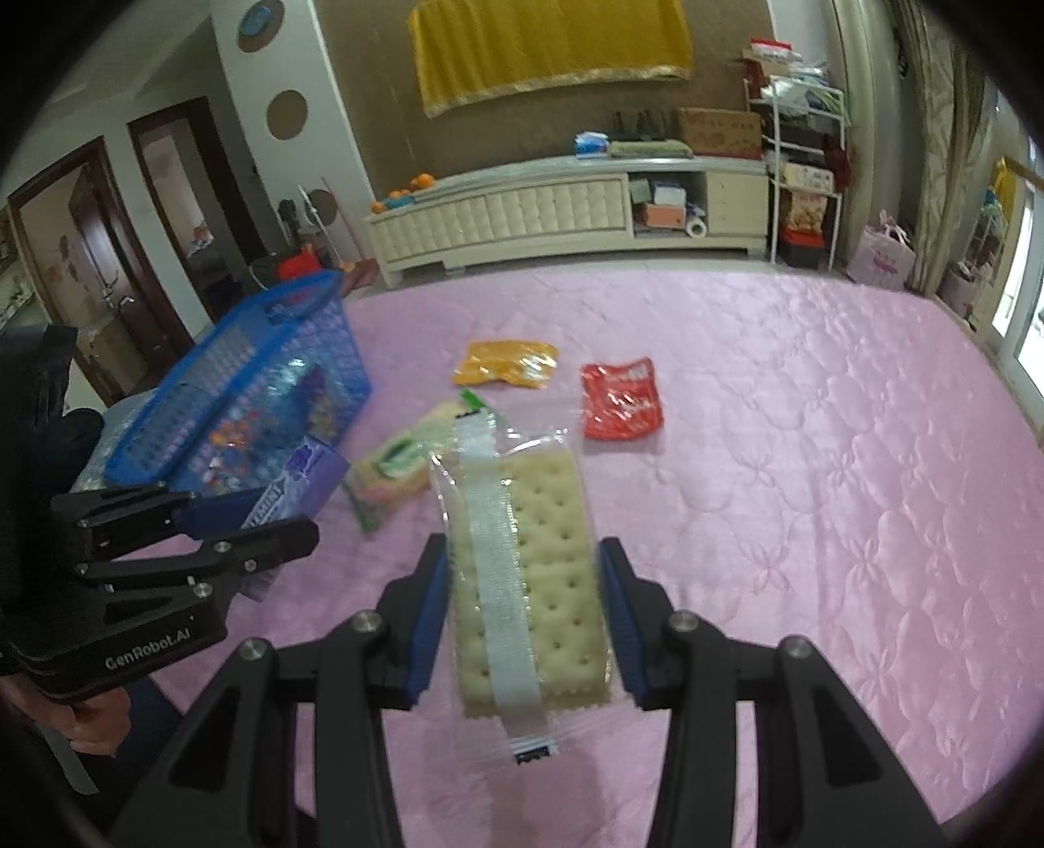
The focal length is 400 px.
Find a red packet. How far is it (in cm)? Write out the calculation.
Pixel: (621, 402)
Edge pixels: (583, 405), (657, 396)
Span in pixels = √((657 − 583)² + (405 − 396)²) = 75 px
Actual span ≈ 6.0 cm
Depth = focal length × actual span ÷ span in pixels = 400 × 6.0 ÷ 75 = 32.0 cm
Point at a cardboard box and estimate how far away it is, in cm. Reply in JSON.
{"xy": [654, 216], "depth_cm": 131.2}
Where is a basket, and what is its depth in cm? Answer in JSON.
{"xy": [277, 375], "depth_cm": 24.0}
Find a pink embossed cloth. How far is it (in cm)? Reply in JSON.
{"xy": [842, 484], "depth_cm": 22.3}
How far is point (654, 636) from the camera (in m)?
0.073
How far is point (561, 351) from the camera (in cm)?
38.4
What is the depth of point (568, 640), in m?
0.095
